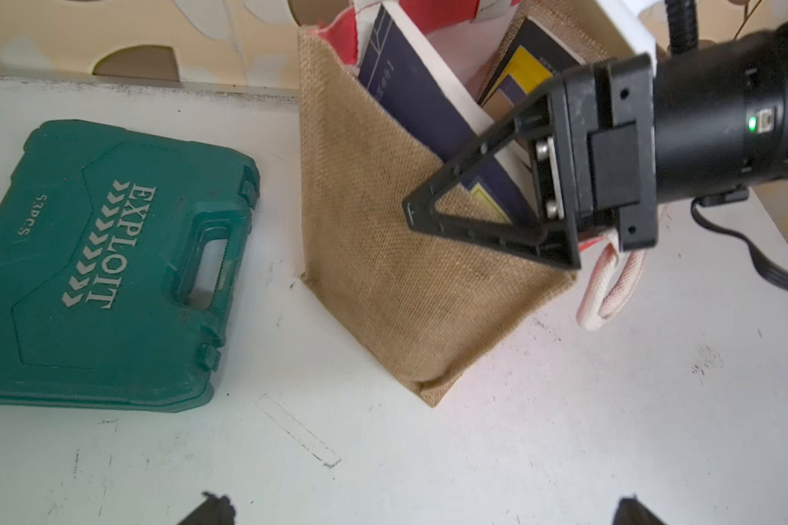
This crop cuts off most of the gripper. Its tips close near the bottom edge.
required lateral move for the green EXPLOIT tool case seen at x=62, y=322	Left
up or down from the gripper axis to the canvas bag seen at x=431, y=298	Down
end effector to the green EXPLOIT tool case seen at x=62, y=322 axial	192 millimetres
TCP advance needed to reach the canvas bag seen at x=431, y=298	170 millimetres
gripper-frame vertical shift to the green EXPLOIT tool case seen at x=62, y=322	Down by 56 millimetres
